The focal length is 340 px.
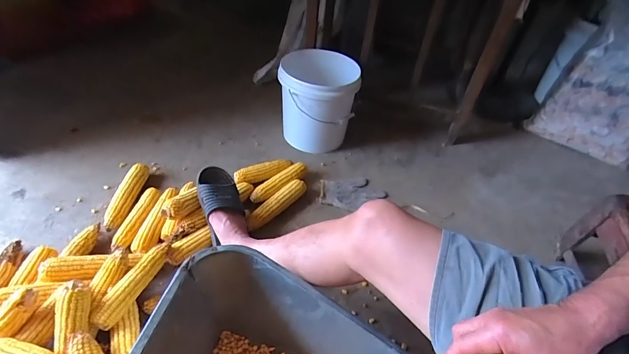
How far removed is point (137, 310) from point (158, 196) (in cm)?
35.9

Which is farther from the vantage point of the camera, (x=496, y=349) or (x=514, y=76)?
(x=514, y=76)

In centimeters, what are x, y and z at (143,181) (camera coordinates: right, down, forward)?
(-51.8, 1.4, 104.6)

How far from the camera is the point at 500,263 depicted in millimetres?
431

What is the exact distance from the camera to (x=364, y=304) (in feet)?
2.718

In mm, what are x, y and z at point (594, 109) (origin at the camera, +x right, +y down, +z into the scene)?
(1041, -248, 1268)

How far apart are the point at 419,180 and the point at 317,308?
27.96 inches

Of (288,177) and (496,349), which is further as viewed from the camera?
(288,177)

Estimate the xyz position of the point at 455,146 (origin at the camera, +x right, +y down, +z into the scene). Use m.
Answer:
(0.559, -0.120, 1.355)

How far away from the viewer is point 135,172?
41.24 inches

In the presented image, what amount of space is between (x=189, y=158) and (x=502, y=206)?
108.8 cm

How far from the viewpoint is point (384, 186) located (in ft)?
3.802

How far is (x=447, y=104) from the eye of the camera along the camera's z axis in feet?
5.478

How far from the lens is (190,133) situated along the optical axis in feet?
4.199

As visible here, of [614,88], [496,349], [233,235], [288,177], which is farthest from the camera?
[614,88]

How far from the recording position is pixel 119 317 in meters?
0.683

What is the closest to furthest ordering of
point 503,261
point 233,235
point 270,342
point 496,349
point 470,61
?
point 496,349 → point 503,261 → point 270,342 → point 233,235 → point 470,61

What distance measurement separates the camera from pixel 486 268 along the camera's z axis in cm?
42.8

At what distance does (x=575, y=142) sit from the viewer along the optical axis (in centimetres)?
134.8

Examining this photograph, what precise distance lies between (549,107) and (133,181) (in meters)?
1.503

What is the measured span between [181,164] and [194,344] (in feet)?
2.439

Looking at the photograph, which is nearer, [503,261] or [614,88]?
[503,261]

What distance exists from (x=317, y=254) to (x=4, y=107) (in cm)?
230.3
